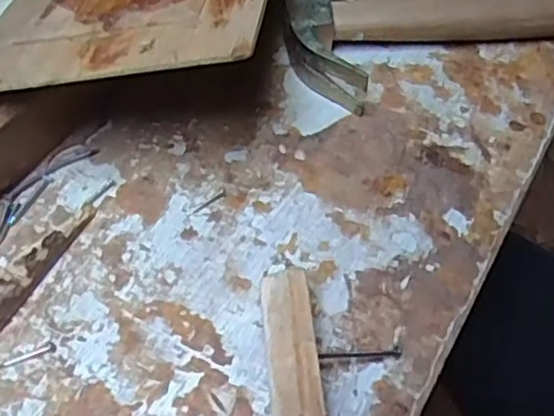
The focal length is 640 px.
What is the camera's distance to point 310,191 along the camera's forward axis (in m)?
0.357

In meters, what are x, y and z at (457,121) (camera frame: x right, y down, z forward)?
(0.111, -0.053, 0.384)

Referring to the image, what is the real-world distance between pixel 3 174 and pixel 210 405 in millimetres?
158

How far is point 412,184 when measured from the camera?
35.9cm

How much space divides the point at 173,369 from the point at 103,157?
12.8 centimetres

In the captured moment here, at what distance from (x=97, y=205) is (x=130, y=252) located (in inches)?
1.37

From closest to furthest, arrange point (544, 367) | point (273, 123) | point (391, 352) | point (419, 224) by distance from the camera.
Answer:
1. point (391, 352)
2. point (419, 224)
3. point (273, 123)
4. point (544, 367)

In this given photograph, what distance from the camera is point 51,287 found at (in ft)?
1.085

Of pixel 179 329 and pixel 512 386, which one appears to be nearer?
pixel 179 329

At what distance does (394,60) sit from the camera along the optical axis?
1.339ft

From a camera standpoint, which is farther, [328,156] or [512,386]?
[512,386]

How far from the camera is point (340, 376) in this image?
306mm

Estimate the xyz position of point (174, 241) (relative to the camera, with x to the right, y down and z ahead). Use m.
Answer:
(-0.052, 0.016, 0.343)

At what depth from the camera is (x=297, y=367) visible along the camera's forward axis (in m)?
0.282

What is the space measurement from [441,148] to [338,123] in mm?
64

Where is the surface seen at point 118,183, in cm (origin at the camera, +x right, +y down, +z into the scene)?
(-8.5, -1.4, 36.1)

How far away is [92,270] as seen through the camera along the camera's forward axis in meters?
0.334

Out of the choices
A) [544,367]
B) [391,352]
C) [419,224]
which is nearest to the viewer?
[391,352]

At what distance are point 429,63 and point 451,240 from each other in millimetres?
129

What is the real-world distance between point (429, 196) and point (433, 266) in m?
0.042

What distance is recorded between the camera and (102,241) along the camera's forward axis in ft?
1.127

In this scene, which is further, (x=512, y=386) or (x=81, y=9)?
(x=512, y=386)

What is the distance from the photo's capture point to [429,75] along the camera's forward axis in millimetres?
403
